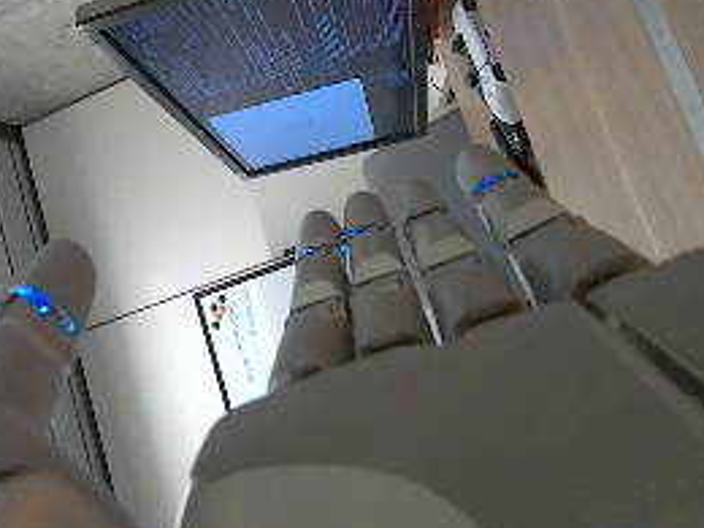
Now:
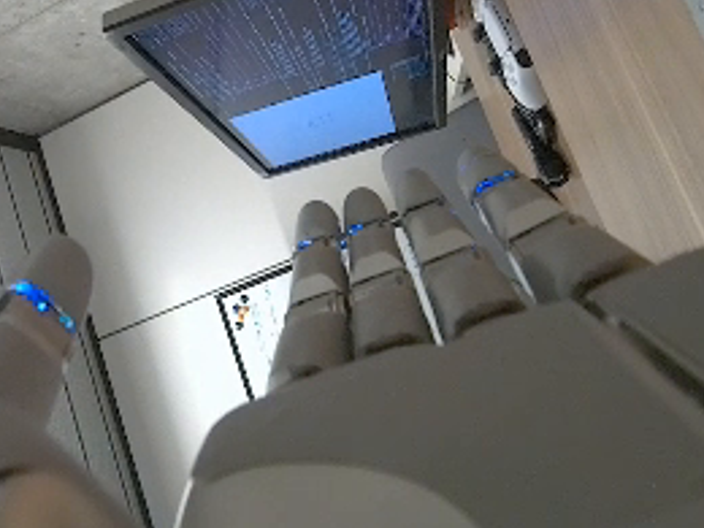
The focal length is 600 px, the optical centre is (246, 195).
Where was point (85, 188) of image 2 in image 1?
[66, 180]
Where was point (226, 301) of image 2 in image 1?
[203, 301]
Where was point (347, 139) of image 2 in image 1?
[328, 144]
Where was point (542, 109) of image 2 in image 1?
[517, 123]
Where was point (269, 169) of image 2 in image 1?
[248, 170]
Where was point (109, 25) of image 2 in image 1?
[83, 19]
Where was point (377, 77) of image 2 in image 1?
[357, 83]
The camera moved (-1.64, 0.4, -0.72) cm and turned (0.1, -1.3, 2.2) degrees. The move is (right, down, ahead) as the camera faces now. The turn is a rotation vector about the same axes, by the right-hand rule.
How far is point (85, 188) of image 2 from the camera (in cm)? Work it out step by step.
In image 1: (66, 180)
Lens distortion: small
Without the rotation = (66, 180) rotated by (-0.1, 1.3, -2.2) degrees = (80, 188)
Shift in x = 80 - 85 = -5 px, too small to triangulate
Depth ≈ 254.8 cm
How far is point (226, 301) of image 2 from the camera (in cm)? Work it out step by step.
In image 1: (203, 301)
Lens distortion: small, but non-square pixels can throw off triangulation
Depth ≈ 225.7 cm
